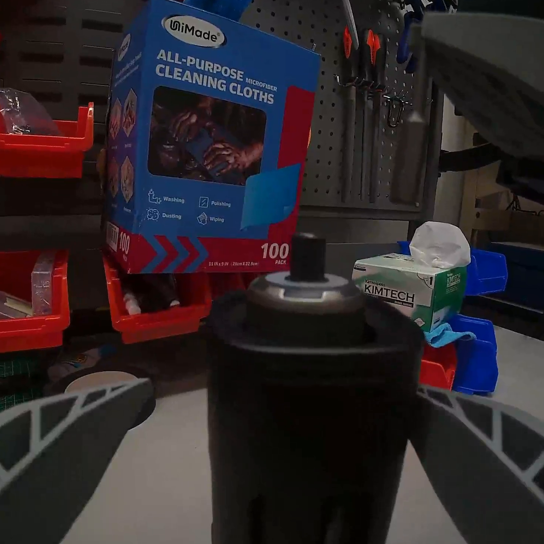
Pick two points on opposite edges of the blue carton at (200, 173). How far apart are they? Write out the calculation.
Actual span ≈ 23.3 cm
Edges: (187, 271), (223, 18)
Span in the image = sqrt((223 - 187)^2 + (271 - 18)^2) = 256 px
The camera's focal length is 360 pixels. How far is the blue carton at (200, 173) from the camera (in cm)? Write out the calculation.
Depth = focal length * actual span / span in the image = 360 * 23.3 / 256 = 32.8 cm
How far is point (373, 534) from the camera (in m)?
0.086
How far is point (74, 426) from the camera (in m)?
0.077
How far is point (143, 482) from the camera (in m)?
0.284
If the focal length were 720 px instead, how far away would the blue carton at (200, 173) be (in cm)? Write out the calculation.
Depth = focal length * actual span / span in the image = 720 * 23.3 / 256 = 65.5 cm
